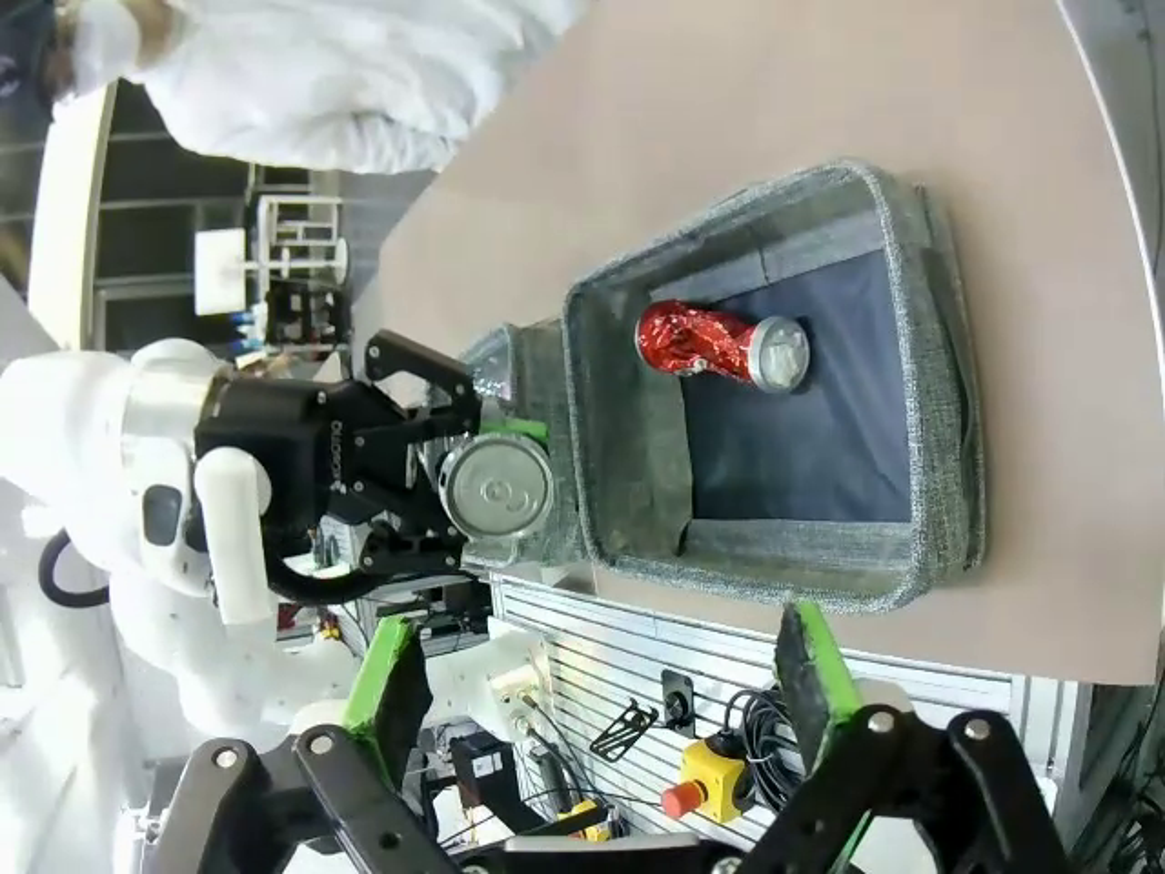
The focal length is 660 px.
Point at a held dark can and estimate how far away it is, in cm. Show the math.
Pixel: (496, 494)
Opposite edges: (437, 488), (554, 488)
Size in the image = 554 - 437 = 117 px
True size: about 6.0 cm
Distance = focal length * true size / size in the image = 660 * 6.0 / 117 = 33.8 cm
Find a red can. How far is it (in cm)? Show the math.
Pixel: (719, 345)
Opposite edges: (718, 373), (728, 314)
Size in the image = sqrt((728 - 718)^2 + (373 - 314)^2) = 60 px
True size: about 4.1 cm
Distance = focal length * true size / size in the image = 660 * 4.1 / 60 = 45.1 cm
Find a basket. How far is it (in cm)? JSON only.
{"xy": [932, 365], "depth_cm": 28.3}
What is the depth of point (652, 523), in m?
0.532
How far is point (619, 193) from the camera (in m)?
0.570
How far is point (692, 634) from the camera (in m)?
0.756
